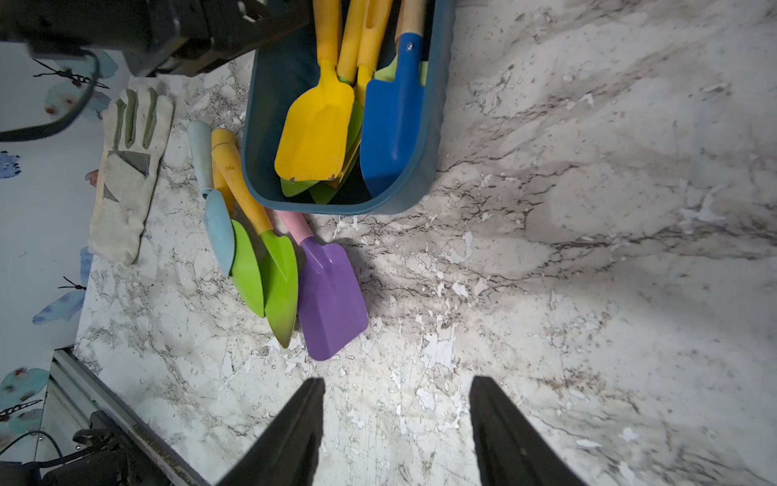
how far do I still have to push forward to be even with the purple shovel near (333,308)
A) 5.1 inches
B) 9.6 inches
A) 5.1 inches

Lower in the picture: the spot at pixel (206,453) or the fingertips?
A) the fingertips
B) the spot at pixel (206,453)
B) the spot at pixel (206,453)

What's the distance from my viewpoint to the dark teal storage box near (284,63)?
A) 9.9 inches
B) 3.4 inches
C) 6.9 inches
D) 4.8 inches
A) 9.9 inches

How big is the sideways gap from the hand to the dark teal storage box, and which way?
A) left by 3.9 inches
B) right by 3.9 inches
A) left by 3.9 inches

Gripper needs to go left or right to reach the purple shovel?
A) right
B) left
B) left

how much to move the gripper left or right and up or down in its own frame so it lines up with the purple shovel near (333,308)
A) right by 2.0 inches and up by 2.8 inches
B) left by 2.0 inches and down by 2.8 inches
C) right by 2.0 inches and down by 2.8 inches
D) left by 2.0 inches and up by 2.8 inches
B) left by 2.0 inches and down by 2.8 inches

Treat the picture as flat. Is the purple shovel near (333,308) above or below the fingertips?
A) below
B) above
B) above

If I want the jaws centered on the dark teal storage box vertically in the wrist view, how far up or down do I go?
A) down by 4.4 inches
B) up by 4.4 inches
B) up by 4.4 inches

